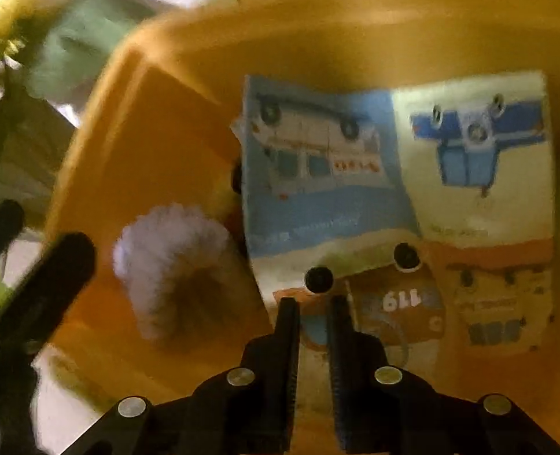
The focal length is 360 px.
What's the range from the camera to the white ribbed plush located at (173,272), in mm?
I'd say 150 millimetres.
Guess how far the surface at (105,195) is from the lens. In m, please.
The depth is 0.170 metres.
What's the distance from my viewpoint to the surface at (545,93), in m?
0.121 metres from the camera.
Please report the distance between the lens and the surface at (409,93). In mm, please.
Roughly 161 millimetres from the viewpoint.
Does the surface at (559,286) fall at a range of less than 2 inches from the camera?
no
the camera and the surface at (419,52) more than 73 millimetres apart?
yes
